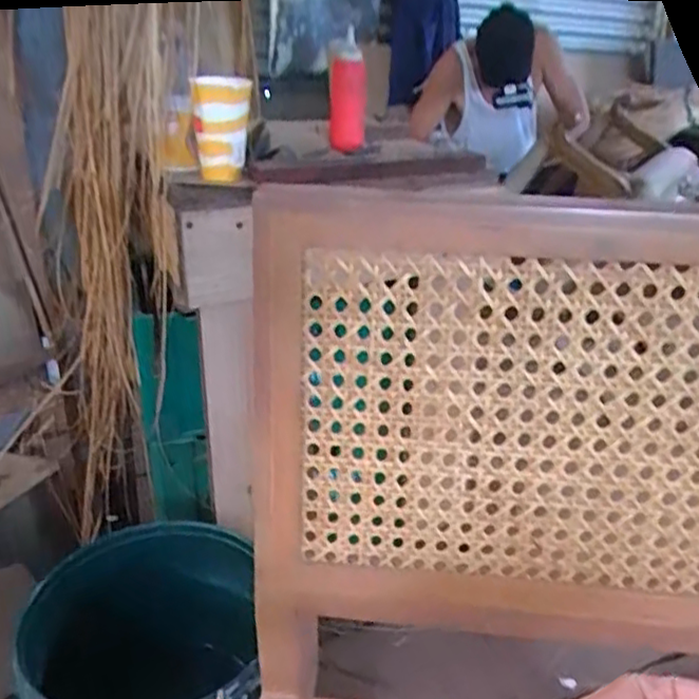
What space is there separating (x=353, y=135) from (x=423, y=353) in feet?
2.418

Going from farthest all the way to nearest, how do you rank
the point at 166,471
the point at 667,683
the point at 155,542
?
1. the point at 166,471
2. the point at 155,542
3. the point at 667,683

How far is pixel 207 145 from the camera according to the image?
846 millimetres

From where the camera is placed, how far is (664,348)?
1.437 ft

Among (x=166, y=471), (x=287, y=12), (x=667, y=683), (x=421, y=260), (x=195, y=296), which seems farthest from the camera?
(x=287, y=12)

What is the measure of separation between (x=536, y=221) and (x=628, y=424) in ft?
0.498

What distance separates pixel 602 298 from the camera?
1.428 ft

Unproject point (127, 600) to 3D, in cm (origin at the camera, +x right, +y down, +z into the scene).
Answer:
(-30.0, 33.8, 90.8)

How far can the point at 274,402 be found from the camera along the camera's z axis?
0.481 metres

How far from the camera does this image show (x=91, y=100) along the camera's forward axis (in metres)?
0.800

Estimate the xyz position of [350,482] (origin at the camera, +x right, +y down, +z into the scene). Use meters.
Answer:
(0.000, 0.095, 0.484)

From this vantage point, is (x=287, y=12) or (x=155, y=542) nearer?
(x=155, y=542)

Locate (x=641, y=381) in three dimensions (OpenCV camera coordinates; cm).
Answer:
(19.3, 2.1, 44.5)

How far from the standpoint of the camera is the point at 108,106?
834 millimetres

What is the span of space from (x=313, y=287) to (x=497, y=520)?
0.211 meters

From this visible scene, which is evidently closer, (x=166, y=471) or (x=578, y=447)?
(x=578, y=447)

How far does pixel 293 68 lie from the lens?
2684mm

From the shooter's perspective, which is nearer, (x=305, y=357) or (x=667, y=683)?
(x=667, y=683)

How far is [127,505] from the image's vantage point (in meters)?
1.164

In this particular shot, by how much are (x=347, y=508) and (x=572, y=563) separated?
165 mm

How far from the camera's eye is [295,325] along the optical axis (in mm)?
453

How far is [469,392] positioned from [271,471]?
15.6 centimetres

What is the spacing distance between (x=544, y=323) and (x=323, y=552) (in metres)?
0.230
